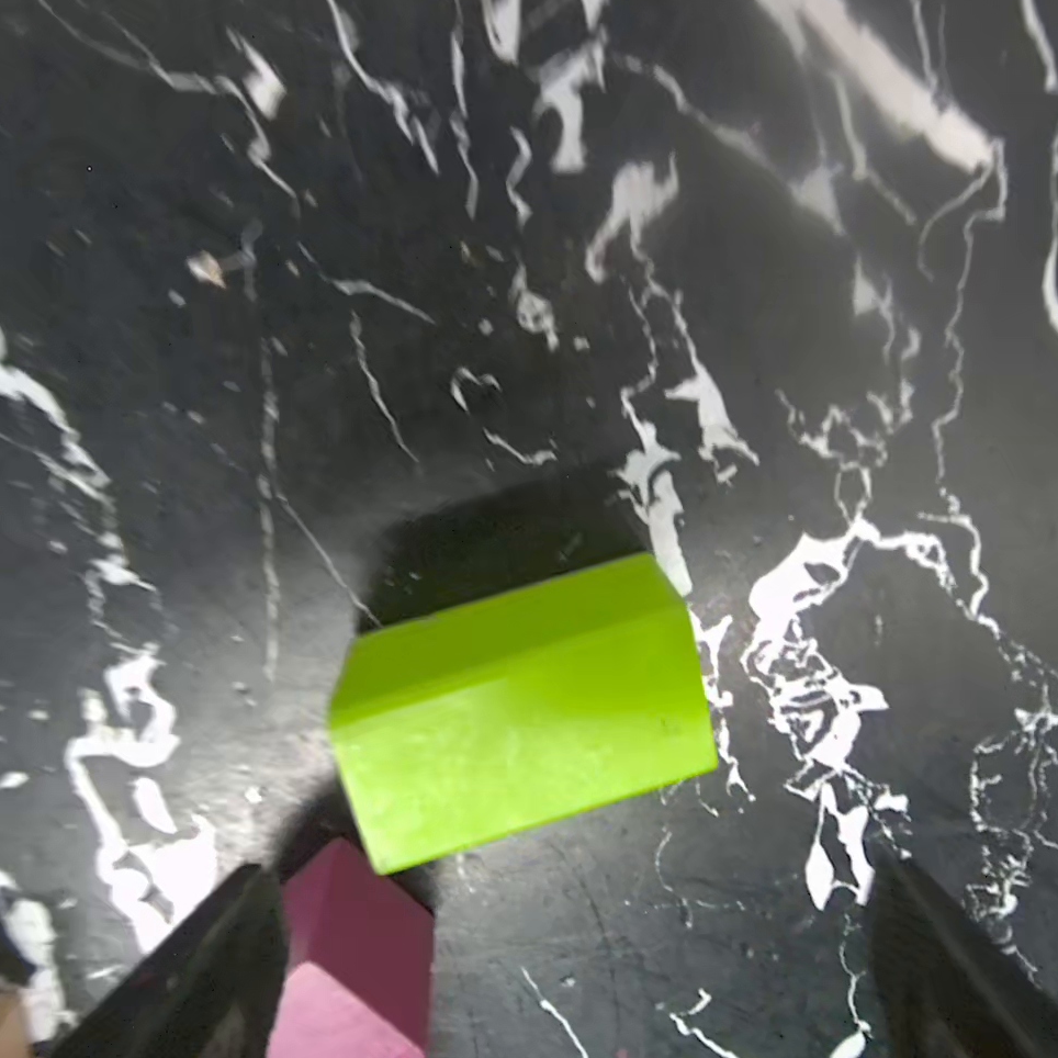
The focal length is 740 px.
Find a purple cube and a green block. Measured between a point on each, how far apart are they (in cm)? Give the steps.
Purple cube: at (352, 1016), depth ≈ 12.7 cm
Green block: at (514, 710), depth ≈ 11.9 cm
Gap across the image ≈ 5.9 cm
Depth gap = 12.7 − 11.9 = 0.8 cm
Total distance = √(gap across the image² + depth gap²) = √(5.9² + 0.8²) = 6.0 cm
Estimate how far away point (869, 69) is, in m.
0.14
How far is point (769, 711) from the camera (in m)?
0.16
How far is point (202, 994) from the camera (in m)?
0.08
